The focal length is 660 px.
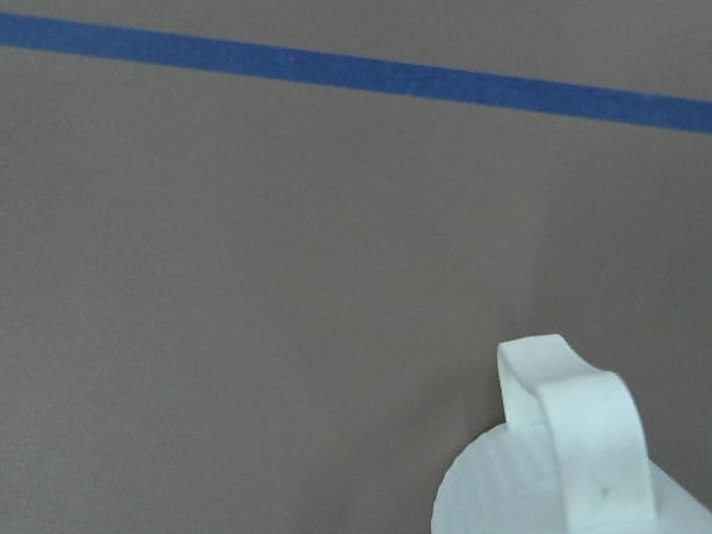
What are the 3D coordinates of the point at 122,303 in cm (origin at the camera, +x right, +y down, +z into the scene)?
(-7.5, 1.2, 21.7)

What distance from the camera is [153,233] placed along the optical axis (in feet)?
0.705

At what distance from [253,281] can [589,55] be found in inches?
5.01

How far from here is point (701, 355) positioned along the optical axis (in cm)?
20.5

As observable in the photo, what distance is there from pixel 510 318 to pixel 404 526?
7.8 centimetres

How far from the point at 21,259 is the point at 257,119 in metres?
0.089

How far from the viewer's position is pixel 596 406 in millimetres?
133

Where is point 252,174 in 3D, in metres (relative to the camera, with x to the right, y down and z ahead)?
(-0.033, -0.029, 0.212)

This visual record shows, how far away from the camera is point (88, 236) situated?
0.710 ft

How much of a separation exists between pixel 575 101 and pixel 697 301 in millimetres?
75

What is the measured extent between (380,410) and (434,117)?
0.096 metres

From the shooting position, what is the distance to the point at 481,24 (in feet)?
0.669

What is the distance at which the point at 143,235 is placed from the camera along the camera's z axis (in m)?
0.215

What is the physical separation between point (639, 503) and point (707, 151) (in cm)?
12.2

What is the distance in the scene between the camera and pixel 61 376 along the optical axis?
0.220 metres

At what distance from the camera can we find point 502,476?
0.176 m

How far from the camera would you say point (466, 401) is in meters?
0.212

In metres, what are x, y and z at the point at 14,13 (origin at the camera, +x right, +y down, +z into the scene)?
(-0.106, -0.079, 0.213)
